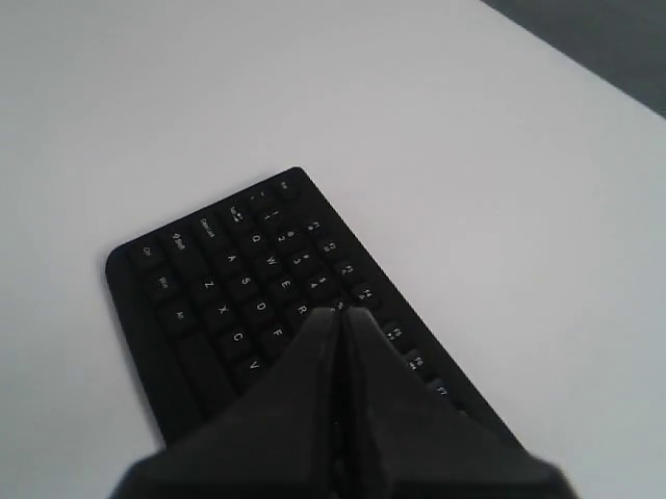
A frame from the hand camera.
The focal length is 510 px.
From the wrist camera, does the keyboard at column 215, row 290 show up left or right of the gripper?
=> Left.
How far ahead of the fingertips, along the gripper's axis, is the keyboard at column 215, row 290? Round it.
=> 6 inches.
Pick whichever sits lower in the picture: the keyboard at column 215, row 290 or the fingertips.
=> The fingertips.
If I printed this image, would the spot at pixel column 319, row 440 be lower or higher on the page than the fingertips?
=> Lower.
